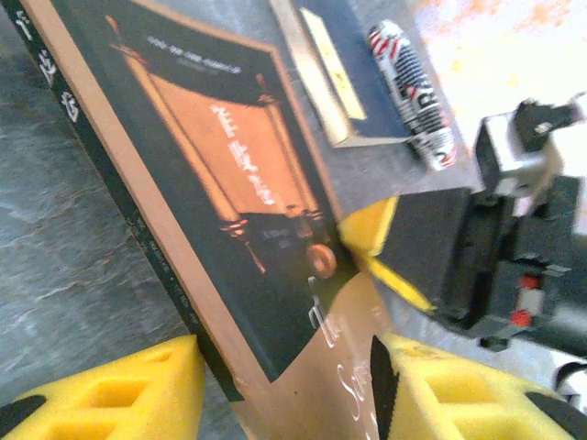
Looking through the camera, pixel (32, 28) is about 9.6 cm away.
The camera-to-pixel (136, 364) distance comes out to 7.7 cm.
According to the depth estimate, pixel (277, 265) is 14.4 cm from the camera.
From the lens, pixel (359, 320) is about 18.1 cm away.
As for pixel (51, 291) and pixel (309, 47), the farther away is pixel (309, 47).
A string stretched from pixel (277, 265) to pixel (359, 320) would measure 6.4 cm.
